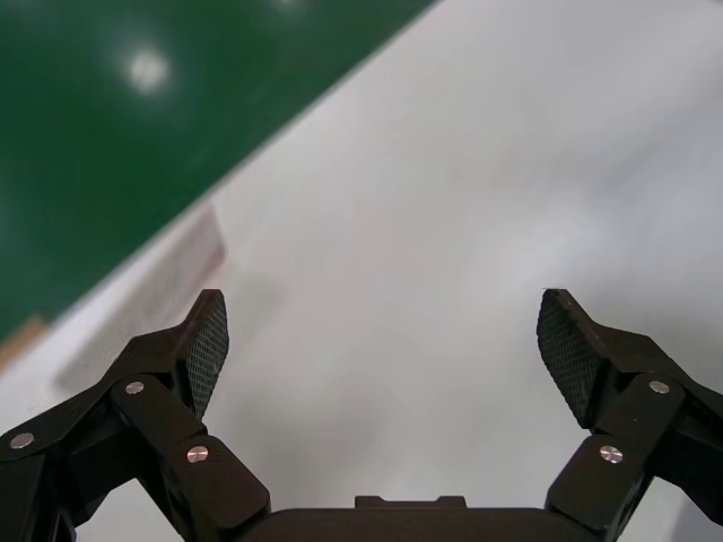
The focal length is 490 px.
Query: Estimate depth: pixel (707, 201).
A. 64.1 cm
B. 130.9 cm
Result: A
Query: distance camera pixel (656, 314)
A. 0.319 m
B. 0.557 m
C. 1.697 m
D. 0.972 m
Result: B
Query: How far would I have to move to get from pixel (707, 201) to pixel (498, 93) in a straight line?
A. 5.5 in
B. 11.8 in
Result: B
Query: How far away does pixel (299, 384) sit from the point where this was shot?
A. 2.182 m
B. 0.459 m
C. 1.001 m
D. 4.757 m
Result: B
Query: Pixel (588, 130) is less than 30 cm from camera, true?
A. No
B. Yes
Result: A
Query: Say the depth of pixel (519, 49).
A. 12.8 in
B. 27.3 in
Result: B
